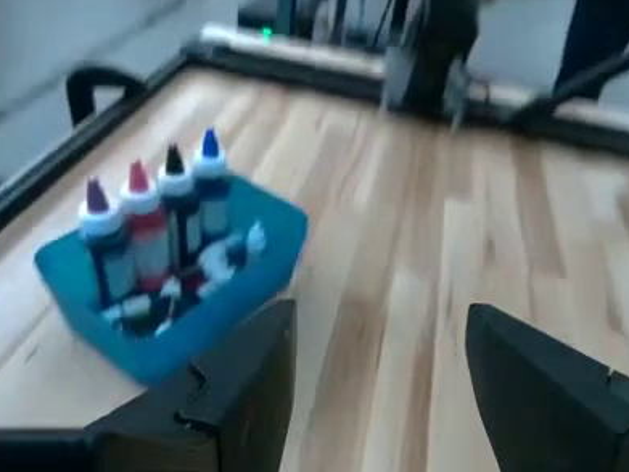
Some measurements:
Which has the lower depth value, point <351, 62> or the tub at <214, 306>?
The tub at <214, 306> is nearer.

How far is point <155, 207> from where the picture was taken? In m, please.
Roughly 0.410 m.

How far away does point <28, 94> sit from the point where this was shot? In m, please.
Approximately 2.554 m.

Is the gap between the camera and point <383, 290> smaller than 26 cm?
no

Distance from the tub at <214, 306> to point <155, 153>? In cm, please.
My estimate is 31.8 cm.

